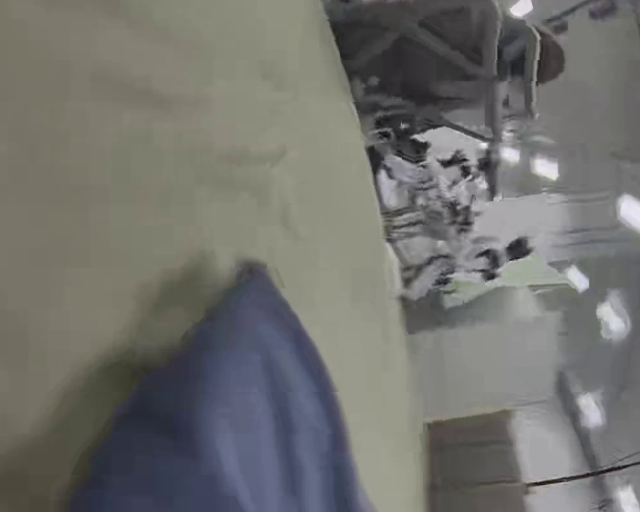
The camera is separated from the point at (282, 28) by 0.36 metres.
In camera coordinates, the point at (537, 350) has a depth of 3.05 metres.
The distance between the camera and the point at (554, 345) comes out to 3.00 metres.
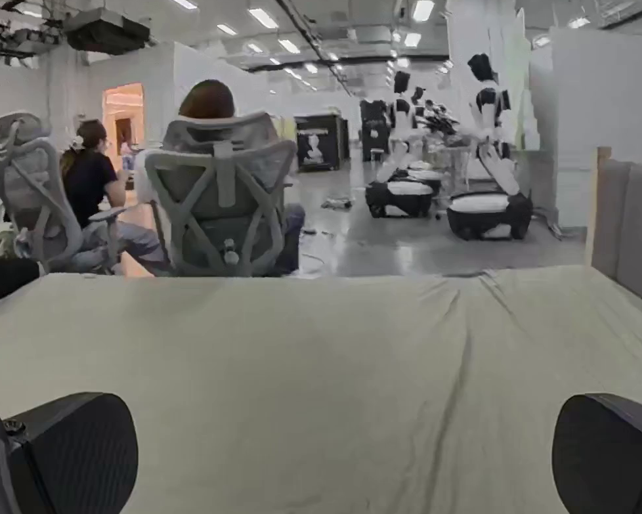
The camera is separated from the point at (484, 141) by 2.65 metres.
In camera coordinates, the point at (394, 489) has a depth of 0.42 metres.
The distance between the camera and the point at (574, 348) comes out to 0.63 metres.
